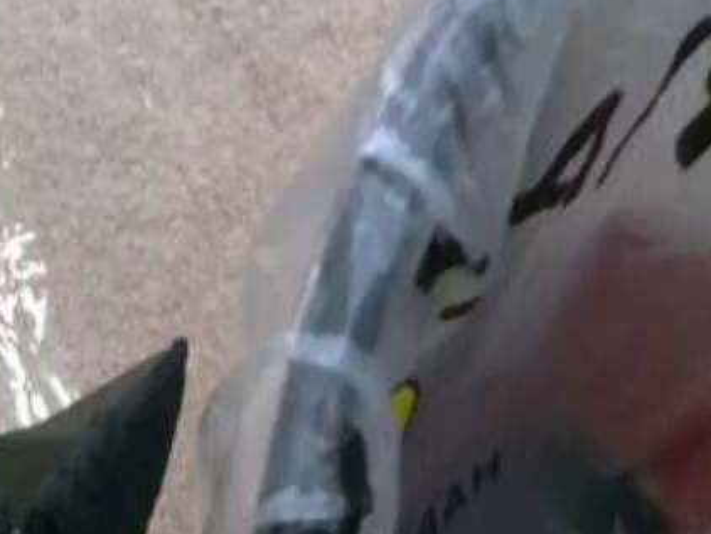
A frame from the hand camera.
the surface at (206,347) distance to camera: 35.6 cm
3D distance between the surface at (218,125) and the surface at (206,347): 7.6 cm
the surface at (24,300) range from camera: 34.5 cm
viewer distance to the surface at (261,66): 39.1 cm
